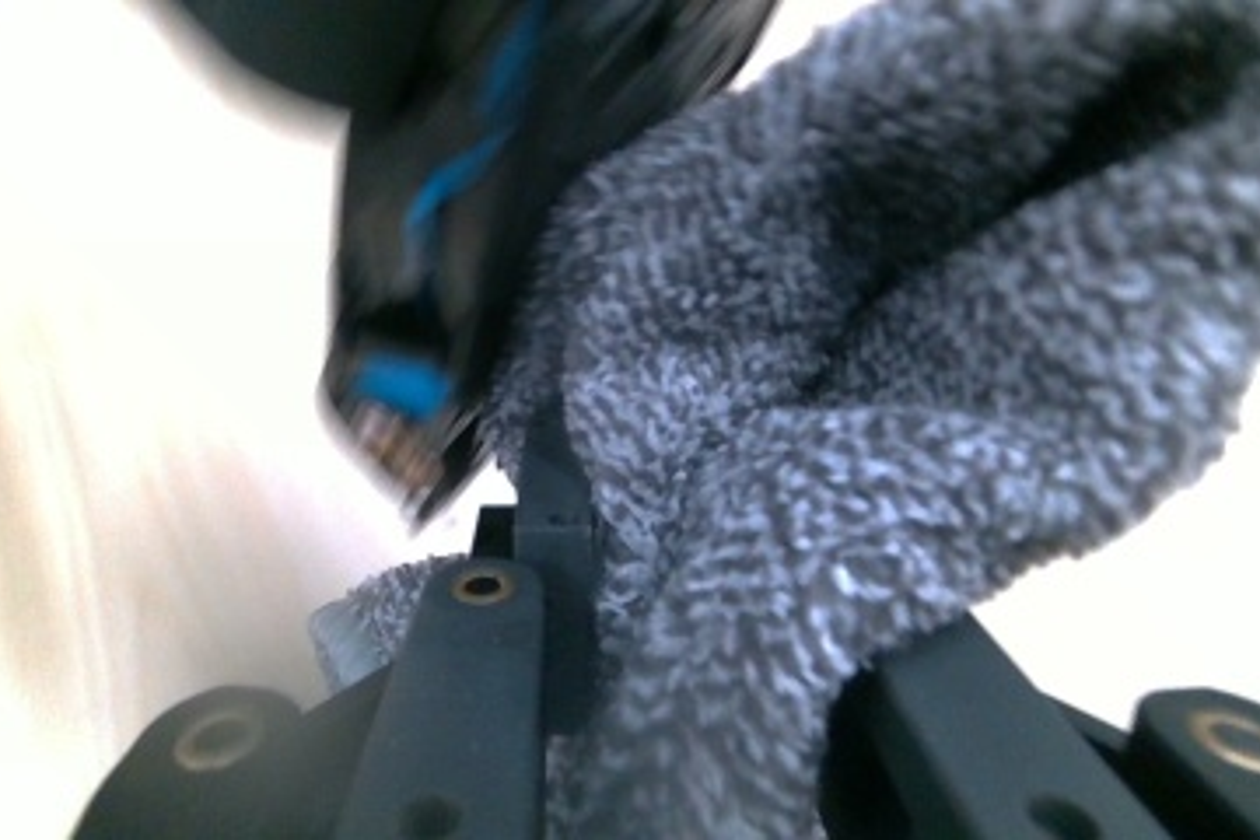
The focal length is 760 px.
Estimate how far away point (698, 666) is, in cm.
6.7
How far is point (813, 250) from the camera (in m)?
0.08
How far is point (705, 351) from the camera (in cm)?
8.4
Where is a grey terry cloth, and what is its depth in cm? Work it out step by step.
Pixel: (915, 295)
Endpoints: (491, 420), (1233, 420)
Apparent span = 1233 - 491 = 742 px
Physical span ≈ 7.3 cm
Depth = focal length × physical span / apparent span = 760 × 7.3 / 742 = 7.5 cm
